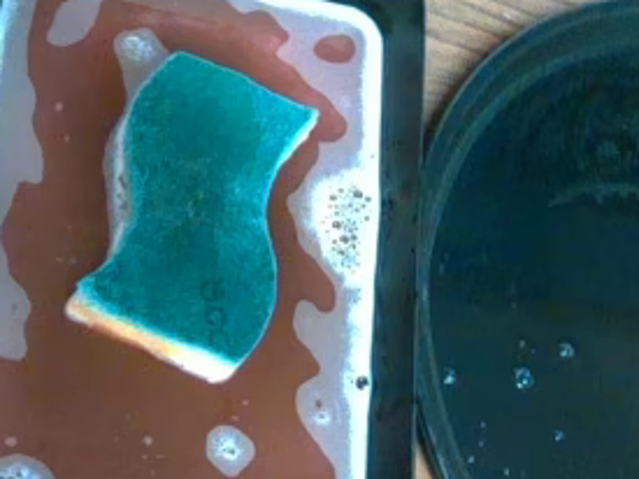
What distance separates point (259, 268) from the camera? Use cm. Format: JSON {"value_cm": 28.9}
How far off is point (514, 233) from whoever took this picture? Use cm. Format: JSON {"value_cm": 35.9}
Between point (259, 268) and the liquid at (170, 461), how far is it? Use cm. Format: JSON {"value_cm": 7.9}
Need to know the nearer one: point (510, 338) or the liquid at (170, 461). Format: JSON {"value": "liquid at (170, 461)"}
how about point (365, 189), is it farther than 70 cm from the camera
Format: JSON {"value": false}
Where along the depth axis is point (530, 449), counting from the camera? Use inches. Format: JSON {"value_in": 12.8}
